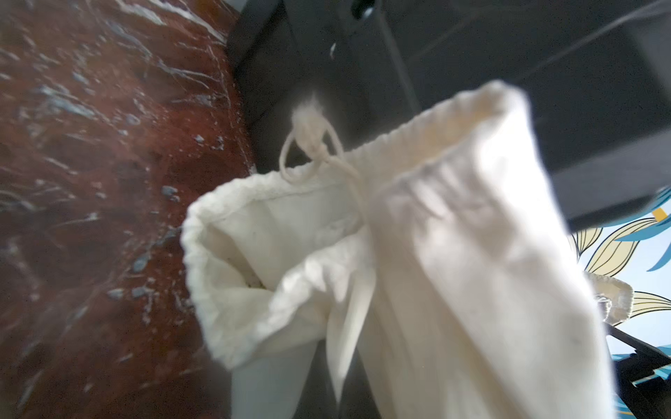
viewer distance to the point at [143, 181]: 11.2 cm
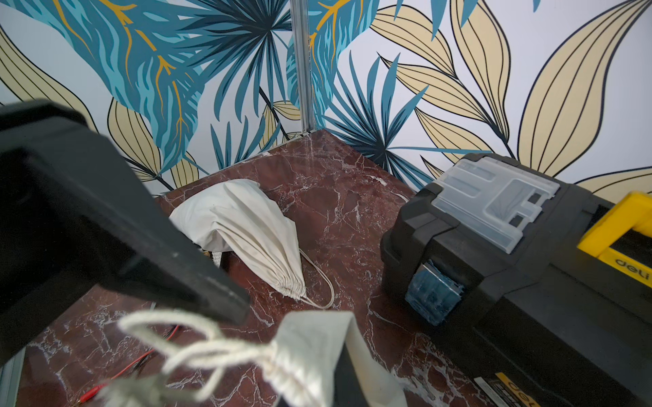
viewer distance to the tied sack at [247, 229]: 34.4 cm
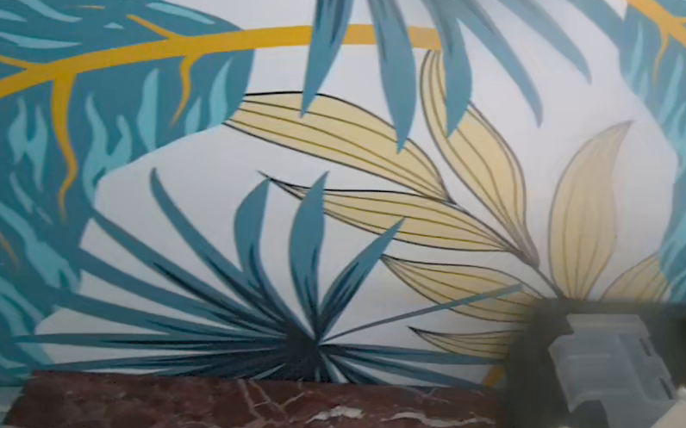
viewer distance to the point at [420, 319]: 62.6 cm
